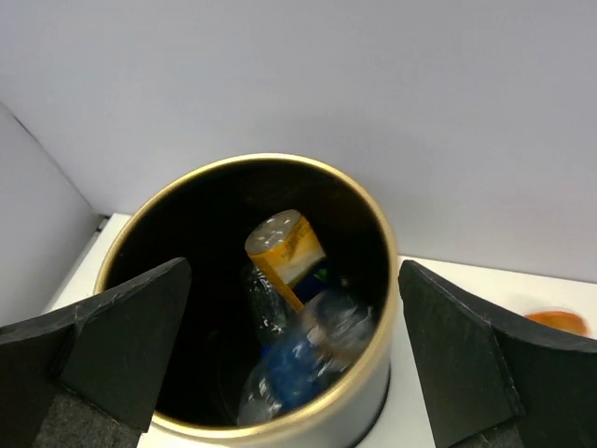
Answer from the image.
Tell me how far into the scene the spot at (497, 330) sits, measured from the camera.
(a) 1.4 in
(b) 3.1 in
b
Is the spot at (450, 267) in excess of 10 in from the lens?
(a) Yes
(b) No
a
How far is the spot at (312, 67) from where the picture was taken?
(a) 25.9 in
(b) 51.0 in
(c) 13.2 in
c
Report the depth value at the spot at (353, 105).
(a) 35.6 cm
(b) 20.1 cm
a
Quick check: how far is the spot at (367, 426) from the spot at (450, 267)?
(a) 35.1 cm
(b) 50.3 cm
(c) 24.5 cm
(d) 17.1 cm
c
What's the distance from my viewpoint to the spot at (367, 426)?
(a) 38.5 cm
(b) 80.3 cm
a
